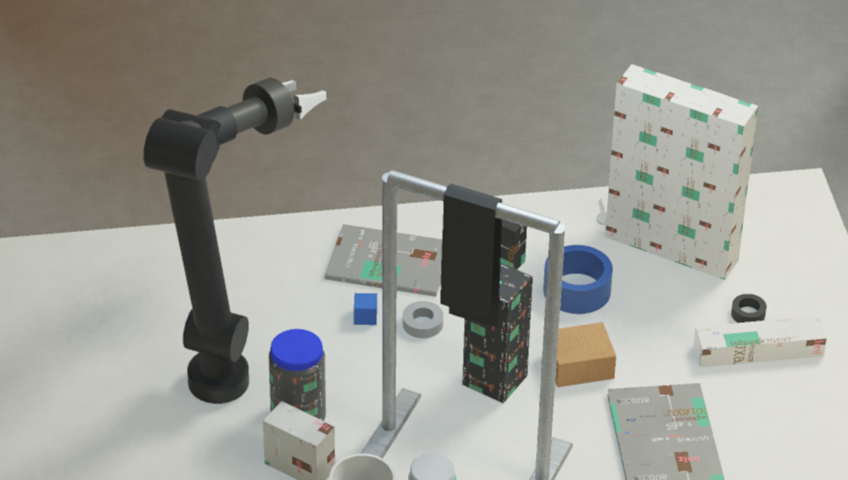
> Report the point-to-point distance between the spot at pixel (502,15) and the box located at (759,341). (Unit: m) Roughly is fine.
1.8 m
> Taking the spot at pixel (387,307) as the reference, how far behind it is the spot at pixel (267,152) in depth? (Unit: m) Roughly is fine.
1.6 m
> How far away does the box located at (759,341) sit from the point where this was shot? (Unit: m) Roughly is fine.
3.8 m
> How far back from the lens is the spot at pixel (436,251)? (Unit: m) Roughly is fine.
4.0 m
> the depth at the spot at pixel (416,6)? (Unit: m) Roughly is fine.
5.5 m
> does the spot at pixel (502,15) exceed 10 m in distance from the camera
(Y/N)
N
